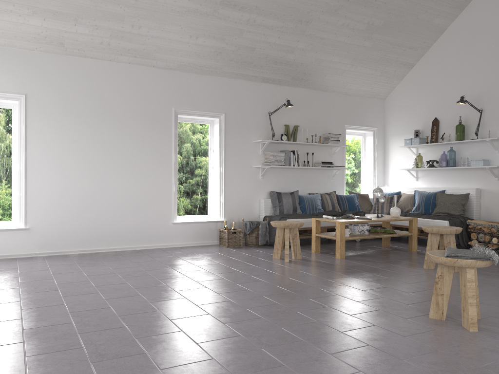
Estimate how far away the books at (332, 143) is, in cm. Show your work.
Endpoints: (323, 143), (340, 143)
Real span ≈ 30.4 cm
Apparent span = 340 − 323 = 17 px
Focal length ≈ 430 px
Distance = focal length × real span ÷ apparent span = 430 × 30.4 ÷ 17 = 768.9 cm
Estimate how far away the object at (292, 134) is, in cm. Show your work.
Endpoints: (289, 124), (289, 141)
Real span ≈ 28.4 cm
Apparent span = 141 − 124 = 17 px
Distance = focal length × real span ÷ apparent span = 430 × 28.4 ÷ 17 = 718.4 cm
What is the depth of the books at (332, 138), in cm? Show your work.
Endpoints: (328, 138), (339, 138)
Real span ≈ 19.6 cm
Apparent span = 339 − 328 = 11 px
Distance = focal length × real span ÷ apparent span = 430 × 19.6 ÷ 11 = 766.2 cm
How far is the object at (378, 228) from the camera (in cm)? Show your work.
Endpoints: (370, 228), (386, 228)
Real span ≈ 23.0 cm
Apparent span = 386 − 370 = 16 px
Distance = focal length × real span ÷ apparent span = 430 × 23.0 ÷ 16 = 618.1 cm
